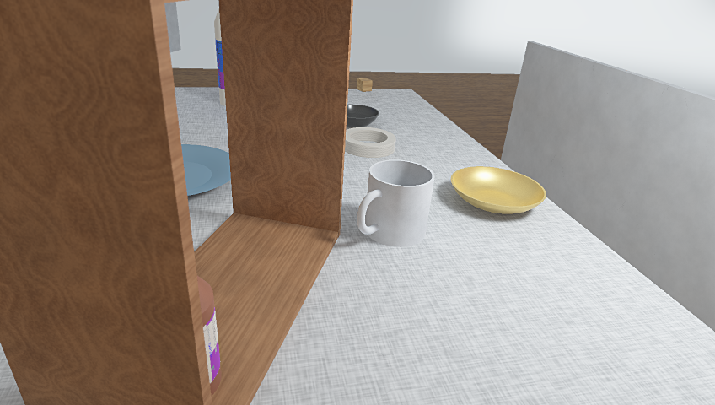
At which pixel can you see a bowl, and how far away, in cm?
(497, 189), 77.8 cm

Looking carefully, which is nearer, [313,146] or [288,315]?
[288,315]

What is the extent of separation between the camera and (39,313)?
0.292m

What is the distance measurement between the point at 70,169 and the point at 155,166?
5.0 centimetres

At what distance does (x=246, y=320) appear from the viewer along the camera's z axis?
457 mm

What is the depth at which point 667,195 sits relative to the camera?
95.8 cm

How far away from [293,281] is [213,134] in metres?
0.522

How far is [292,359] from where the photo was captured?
0.429 meters

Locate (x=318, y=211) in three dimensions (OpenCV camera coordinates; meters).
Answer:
(-0.052, 0.012, 0.608)

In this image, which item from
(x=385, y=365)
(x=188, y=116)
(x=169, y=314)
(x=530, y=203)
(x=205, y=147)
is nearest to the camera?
(x=169, y=314)

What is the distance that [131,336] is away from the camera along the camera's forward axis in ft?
0.921

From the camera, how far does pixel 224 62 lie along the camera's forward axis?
0.547 metres

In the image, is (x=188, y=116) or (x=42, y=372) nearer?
(x=42, y=372)

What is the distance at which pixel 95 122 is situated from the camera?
0.216 m

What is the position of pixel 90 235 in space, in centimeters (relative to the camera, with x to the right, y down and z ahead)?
(-14.5, 1.8, 25.0)

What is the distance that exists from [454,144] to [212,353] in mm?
729

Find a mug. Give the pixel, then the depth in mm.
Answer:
(396, 203), 581 mm

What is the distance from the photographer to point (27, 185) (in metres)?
0.245

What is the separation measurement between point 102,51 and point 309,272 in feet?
1.207
